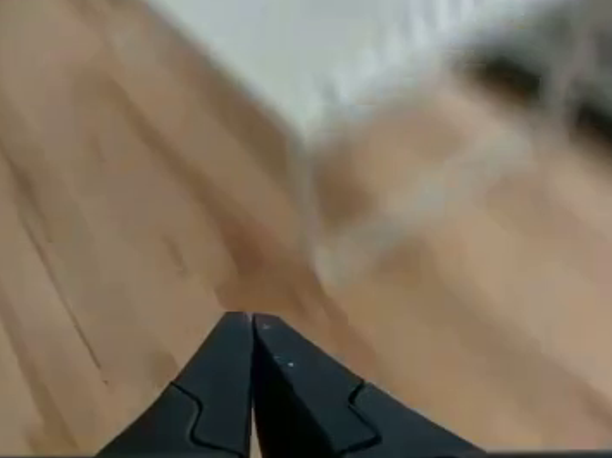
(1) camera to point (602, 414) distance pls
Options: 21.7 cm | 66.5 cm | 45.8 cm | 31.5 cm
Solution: 31.5 cm
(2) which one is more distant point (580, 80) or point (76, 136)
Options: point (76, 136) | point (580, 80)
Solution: point (76, 136)
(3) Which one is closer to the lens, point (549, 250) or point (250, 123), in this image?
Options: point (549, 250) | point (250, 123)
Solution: point (549, 250)
